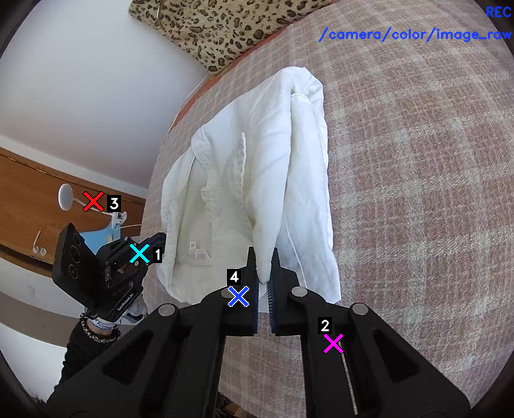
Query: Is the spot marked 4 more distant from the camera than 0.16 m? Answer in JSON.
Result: {"value": false}
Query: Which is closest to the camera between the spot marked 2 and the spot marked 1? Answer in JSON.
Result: {"value": "spot marked 2"}
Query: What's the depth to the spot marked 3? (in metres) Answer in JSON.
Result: {"value_m": 1.249}
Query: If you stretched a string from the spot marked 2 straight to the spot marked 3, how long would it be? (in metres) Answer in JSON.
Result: {"value_m": 1.852}
